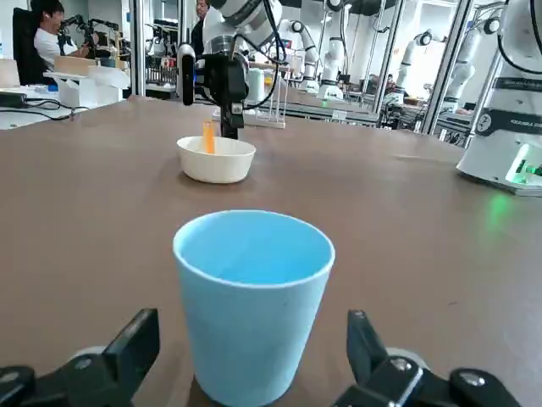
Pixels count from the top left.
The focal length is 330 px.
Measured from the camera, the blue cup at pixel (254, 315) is 13cm away.
